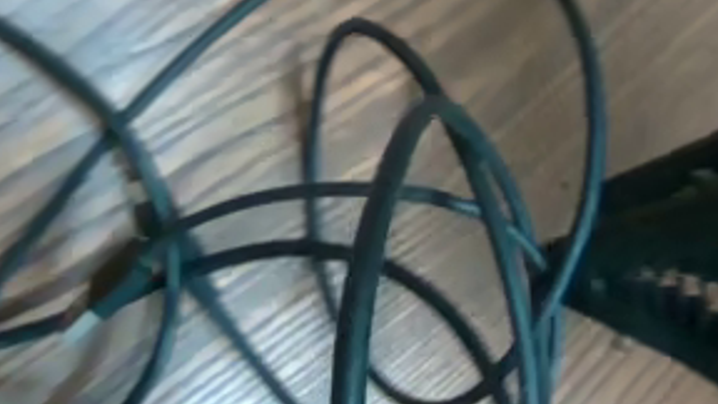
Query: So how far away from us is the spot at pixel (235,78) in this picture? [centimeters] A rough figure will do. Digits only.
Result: 25
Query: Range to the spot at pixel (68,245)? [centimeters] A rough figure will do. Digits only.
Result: 23
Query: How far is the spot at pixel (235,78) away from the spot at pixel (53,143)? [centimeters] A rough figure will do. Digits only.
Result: 6
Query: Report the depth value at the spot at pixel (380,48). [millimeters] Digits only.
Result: 267
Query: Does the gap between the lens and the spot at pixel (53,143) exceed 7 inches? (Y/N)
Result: Y.
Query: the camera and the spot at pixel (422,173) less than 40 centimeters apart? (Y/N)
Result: Y.
